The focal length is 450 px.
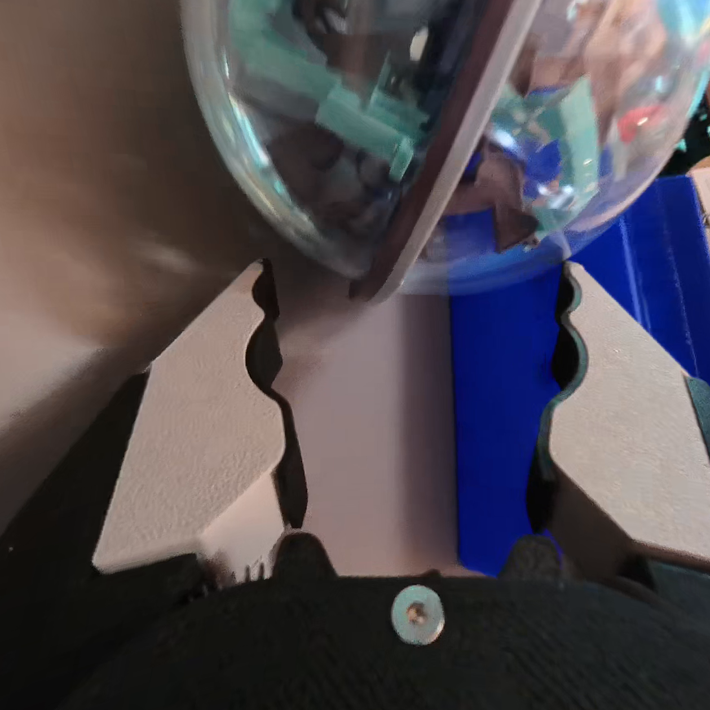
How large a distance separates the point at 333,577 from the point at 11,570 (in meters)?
0.041

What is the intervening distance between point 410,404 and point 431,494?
43mm

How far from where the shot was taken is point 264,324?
10.5 cm

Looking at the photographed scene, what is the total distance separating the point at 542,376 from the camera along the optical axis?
0.196 m

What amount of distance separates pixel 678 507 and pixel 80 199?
16.6 cm

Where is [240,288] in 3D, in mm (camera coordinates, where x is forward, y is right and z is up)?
(116, -27, 18)

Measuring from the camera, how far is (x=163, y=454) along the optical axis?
79 mm

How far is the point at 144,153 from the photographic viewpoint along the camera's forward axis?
0.511 feet

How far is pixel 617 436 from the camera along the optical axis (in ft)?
0.235

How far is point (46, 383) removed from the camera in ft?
0.443

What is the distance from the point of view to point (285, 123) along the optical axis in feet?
0.320

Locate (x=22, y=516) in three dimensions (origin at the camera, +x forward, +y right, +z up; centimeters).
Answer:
(7.3, -4.5, -2.1)

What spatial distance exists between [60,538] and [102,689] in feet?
0.079

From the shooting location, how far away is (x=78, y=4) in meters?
0.147

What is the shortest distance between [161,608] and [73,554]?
1.6 cm

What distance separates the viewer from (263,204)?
0.374 feet

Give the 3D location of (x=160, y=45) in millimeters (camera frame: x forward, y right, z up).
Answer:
(163, -69, 114)
